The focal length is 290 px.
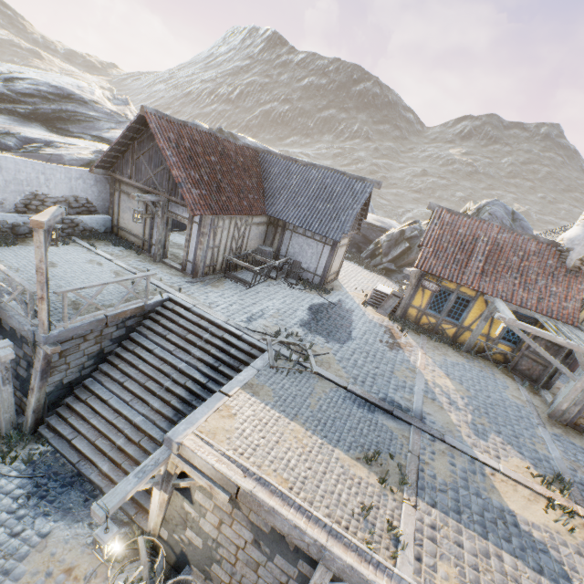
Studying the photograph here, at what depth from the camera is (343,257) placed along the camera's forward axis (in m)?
18.1

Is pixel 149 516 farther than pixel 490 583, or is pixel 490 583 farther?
pixel 149 516

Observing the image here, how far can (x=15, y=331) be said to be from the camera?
823 centimetres

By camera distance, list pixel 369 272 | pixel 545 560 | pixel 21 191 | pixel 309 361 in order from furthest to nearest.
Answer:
pixel 369 272 > pixel 21 191 > pixel 309 361 > pixel 545 560

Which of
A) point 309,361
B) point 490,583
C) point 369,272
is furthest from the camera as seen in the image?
point 369,272

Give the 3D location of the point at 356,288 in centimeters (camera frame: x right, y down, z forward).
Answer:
(393, -19, 1783)

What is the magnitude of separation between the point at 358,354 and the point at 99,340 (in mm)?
8695

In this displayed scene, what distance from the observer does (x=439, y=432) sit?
8195 millimetres

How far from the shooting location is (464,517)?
6102 millimetres

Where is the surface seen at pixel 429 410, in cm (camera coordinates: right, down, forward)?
(427, 367, 907)

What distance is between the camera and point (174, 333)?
10.1 meters

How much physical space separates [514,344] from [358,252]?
616 inches

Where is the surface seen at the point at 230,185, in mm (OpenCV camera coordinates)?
(-2877, -4966, 13641)

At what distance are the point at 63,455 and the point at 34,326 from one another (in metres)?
3.66

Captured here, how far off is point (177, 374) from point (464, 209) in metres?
23.0

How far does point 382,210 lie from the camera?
54094mm

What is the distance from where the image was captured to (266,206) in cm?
1578

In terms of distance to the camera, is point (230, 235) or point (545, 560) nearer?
point (545, 560)

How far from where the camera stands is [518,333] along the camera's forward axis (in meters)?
10.4

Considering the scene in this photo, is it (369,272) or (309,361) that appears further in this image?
(369,272)

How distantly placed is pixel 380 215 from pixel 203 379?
4927 centimetres

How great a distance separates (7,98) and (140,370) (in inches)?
928

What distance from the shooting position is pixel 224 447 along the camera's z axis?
6066 millimetres
